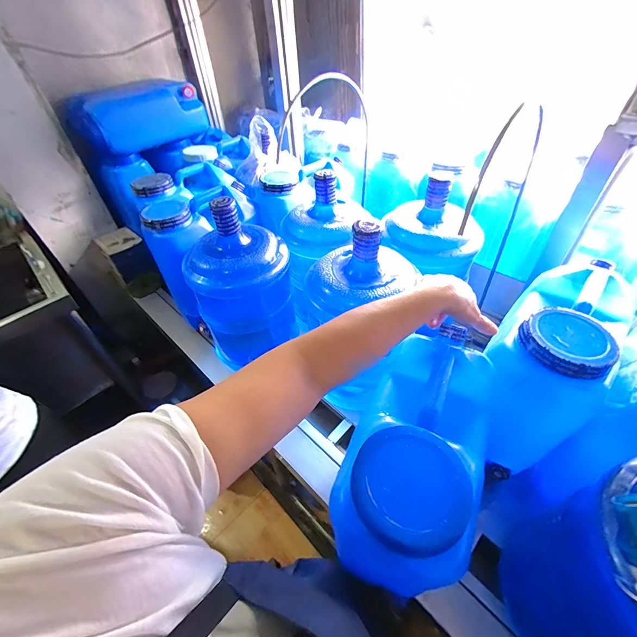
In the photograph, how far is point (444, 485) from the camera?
32.0 centimetres

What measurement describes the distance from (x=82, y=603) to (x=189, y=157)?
1324mm

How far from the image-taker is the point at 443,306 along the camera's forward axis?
0.395 m

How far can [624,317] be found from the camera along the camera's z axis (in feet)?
1.841

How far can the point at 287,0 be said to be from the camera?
0.995 m

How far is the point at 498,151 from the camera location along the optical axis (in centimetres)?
101.8

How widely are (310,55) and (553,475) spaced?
1647mm

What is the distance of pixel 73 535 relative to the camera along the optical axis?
0.501ft

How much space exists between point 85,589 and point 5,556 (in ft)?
0.123

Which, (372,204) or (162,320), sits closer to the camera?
(372,204)

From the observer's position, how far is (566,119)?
0.934 m

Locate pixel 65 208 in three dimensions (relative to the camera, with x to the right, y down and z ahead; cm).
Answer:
(-94.9, -41.3, 118.1)

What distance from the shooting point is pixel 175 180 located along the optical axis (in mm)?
1011

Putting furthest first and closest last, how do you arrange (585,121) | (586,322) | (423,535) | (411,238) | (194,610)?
1. (585,121)
2. (411,238)
3. (586,322)
4. (423,535)
5. (194,610)

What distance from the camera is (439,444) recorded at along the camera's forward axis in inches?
13.90

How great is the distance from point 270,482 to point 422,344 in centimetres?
125.3

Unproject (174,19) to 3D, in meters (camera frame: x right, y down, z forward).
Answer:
(-0.595, -1.233, 1.298)

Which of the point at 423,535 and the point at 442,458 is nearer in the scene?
the point at 423,535

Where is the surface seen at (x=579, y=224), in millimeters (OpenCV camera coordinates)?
(565, -203, 681)

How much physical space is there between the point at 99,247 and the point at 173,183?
1.832 ft

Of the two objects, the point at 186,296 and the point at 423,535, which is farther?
the point at 186,296

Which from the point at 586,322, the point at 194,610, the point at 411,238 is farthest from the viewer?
the point at 411,238

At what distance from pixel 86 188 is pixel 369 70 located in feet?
4.040
